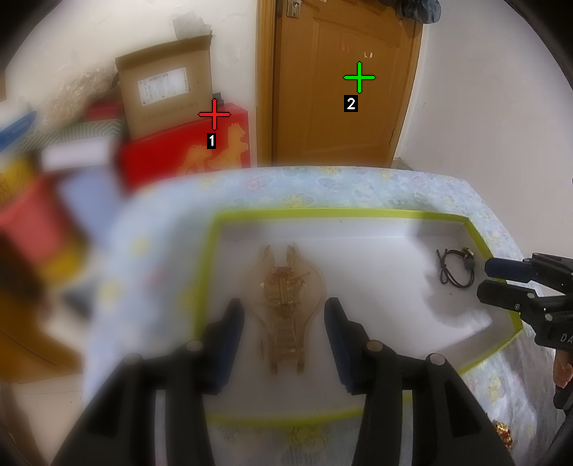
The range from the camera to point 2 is 71 cm.
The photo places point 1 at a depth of 54 cm.
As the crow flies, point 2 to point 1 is 66 cm.
